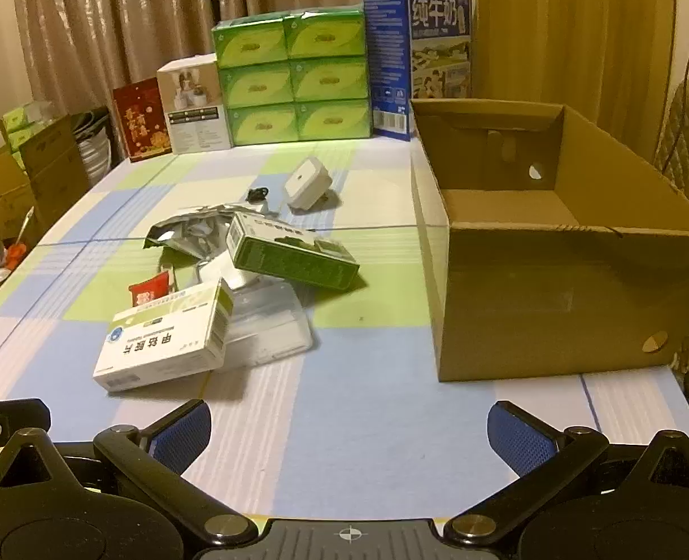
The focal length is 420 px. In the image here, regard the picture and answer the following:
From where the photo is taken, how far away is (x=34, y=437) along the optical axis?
2.70 inches

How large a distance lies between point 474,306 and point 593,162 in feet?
0.968

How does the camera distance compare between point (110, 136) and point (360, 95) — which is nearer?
point (360, 95)

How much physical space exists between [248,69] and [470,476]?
2.310ft

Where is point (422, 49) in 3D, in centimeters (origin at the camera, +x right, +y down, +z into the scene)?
(13.1, -39.5, 64.0)

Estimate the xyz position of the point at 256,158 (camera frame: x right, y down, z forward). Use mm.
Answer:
(-155, -213, 712)

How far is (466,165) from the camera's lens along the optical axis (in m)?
0.528

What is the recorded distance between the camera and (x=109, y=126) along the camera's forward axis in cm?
154.2

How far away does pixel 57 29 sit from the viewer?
1352mm

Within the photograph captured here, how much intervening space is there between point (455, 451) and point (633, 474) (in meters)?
0.207

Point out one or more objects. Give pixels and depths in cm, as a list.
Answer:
- cardboard box (565, 301): 24.6 cm

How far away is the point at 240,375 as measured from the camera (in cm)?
32.0

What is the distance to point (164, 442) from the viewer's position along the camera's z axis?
0.302 ft

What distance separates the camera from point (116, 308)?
0.406 metres

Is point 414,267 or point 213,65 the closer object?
point 414,267

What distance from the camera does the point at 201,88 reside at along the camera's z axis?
695 millimetres

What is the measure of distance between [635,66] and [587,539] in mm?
1051

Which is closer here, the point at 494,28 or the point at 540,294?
the point at 540,294
